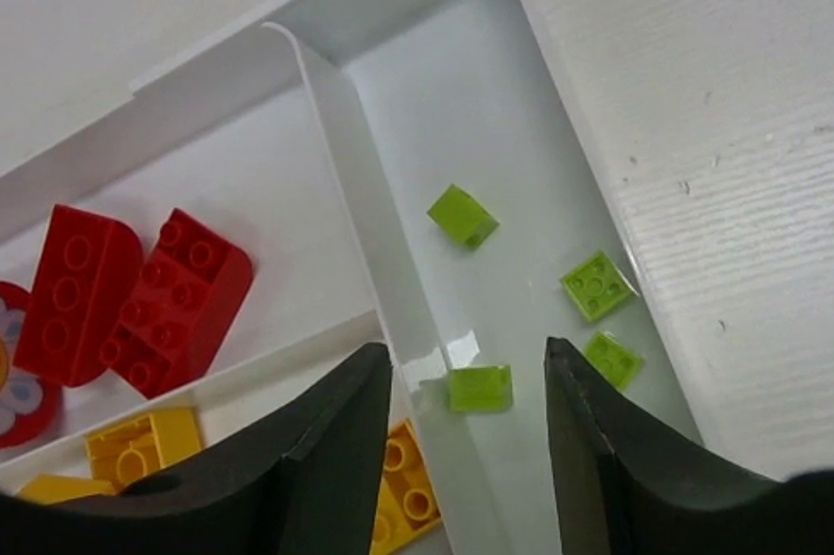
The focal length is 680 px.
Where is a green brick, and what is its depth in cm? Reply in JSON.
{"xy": [458, 213], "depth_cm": 21.4}
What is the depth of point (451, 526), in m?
0.182
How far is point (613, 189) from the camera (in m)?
0.215
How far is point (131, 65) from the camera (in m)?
0.283
